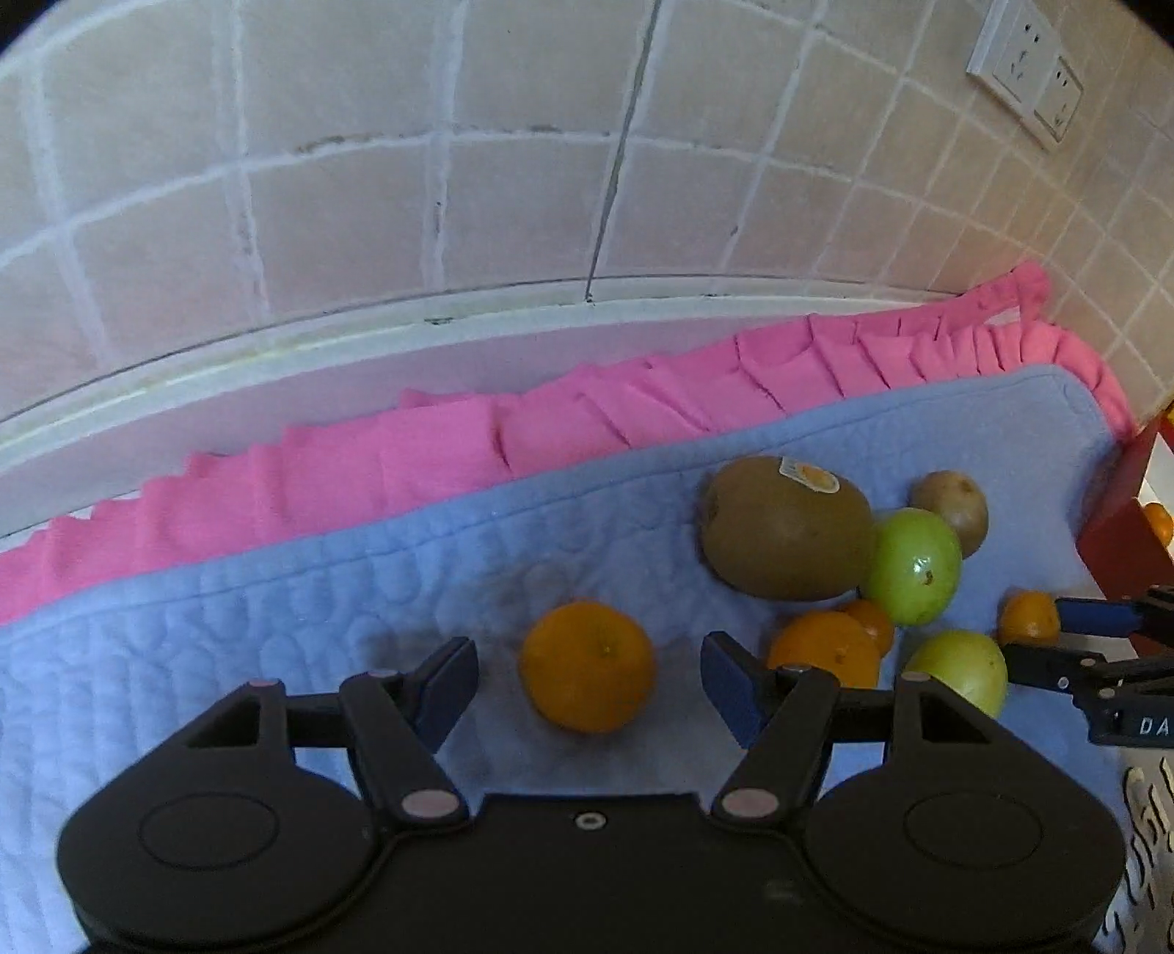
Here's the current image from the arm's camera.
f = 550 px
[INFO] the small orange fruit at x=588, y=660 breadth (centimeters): 4
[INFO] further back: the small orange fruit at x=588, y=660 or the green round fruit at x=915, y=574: green round fruit
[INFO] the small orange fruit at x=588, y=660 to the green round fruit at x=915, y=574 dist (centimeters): 13
